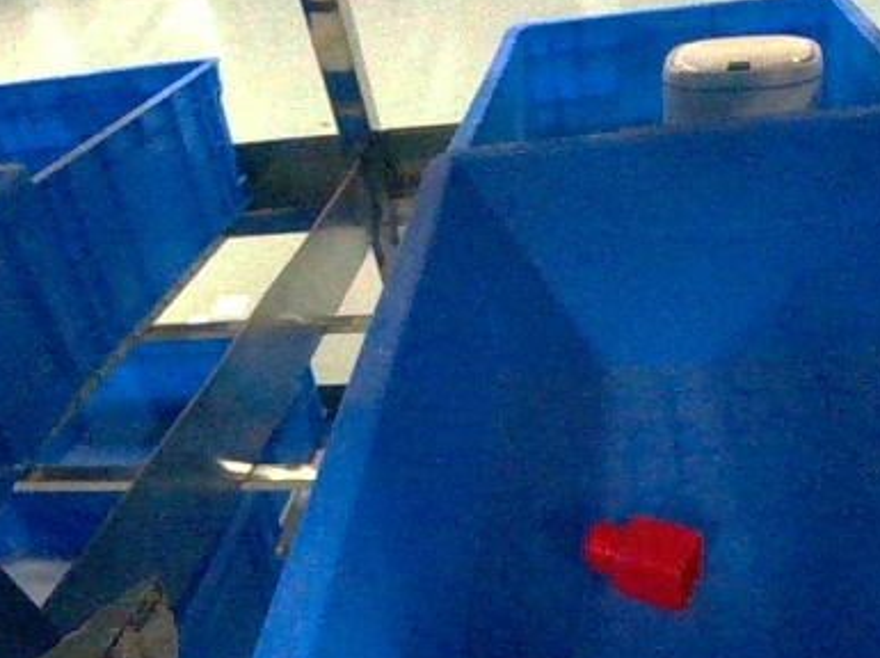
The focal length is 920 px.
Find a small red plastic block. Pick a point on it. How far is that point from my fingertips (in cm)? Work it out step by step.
Where the fingertips would meet: pixel (549, 617), depth: about 10.1 cm
Small red plastic block: pixel (650, 560), depth: about 46.3 cm
Ahead = object depth - fingertip depth = 46.3 - 10.1 = 36.2 cm
Right of the fingertips: about 8.3 cm
Down from the fingertips: about 5.3 cm
Total distance = sqrt(ahead^2 + right^2 + down^2) = sqrt(36.2^2 + 8.3^2 + 5.3^2) = 37.5 cm
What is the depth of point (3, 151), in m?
1.10
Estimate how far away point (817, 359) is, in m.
0.62
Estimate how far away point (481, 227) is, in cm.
58.0
